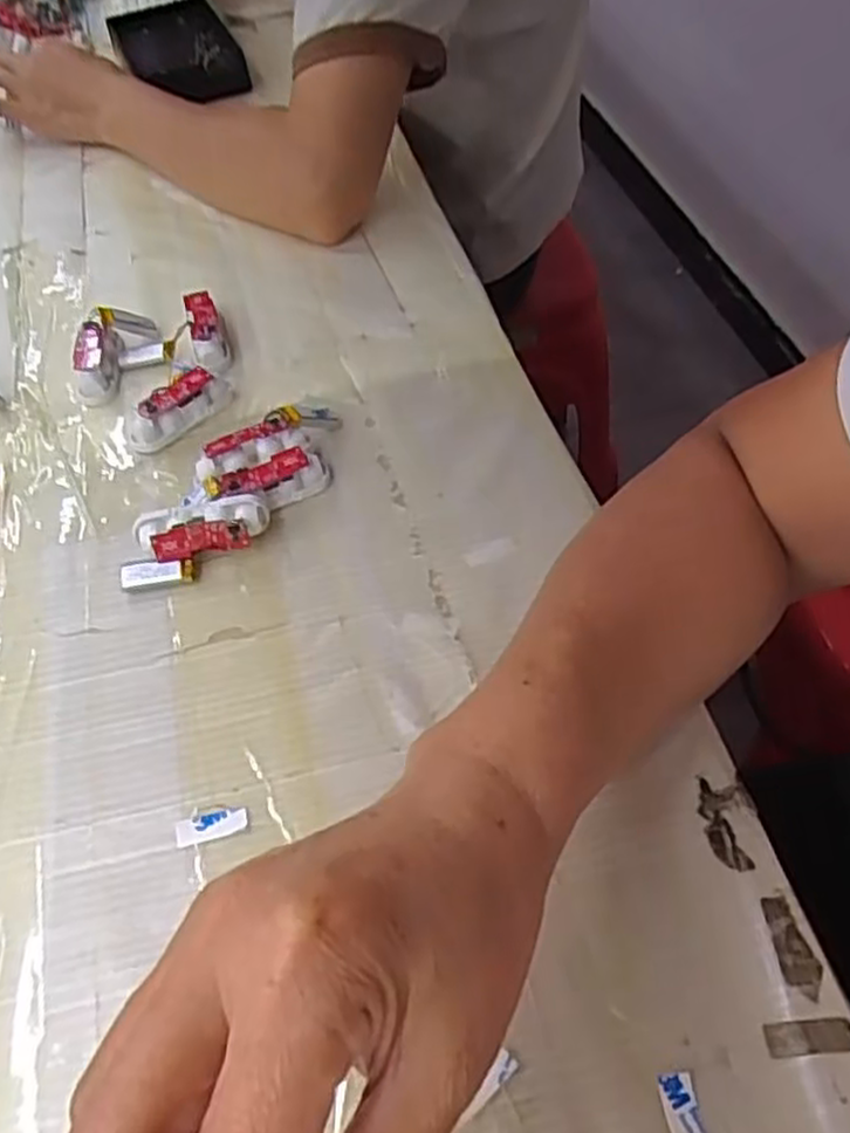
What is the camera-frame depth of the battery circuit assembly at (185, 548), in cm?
40.4
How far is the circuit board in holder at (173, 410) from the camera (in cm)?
46.1
